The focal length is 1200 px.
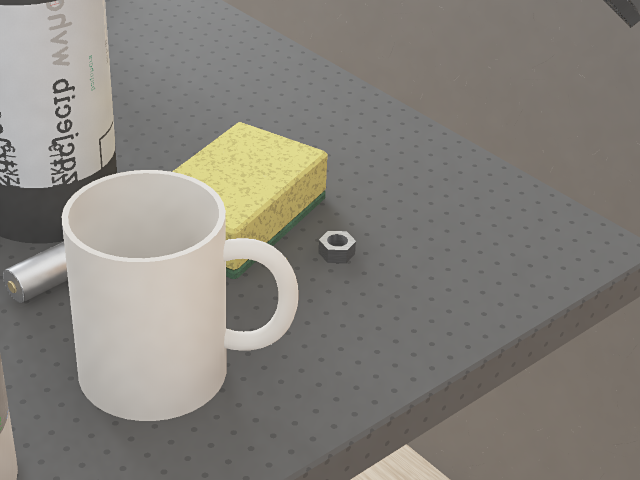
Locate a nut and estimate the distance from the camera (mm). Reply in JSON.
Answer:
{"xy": [337, 247], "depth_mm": 713}

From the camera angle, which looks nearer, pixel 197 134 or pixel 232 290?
pixel 232 290

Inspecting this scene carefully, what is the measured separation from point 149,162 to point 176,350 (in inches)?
9.71

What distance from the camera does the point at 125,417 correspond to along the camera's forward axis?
1.983ft

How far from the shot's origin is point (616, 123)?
119.1 cm

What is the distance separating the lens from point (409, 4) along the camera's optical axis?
135.8 cm

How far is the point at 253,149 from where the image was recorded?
752 mm

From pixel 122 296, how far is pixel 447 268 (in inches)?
9.15

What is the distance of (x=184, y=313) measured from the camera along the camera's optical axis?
57.2cm

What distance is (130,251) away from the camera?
632mm

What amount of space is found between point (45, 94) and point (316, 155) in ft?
0.571

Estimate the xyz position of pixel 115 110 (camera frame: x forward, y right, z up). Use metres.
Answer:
(0.854, -0.146, 0.092)

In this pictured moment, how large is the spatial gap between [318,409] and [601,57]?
67.8 cm

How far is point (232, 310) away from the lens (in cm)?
67.8

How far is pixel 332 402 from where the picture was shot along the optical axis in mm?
620

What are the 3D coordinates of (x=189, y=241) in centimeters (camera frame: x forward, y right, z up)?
(62.5, -6.8, -0.1)

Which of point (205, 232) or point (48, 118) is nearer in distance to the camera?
point (205, 232)

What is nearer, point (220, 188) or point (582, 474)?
point (220, 188)
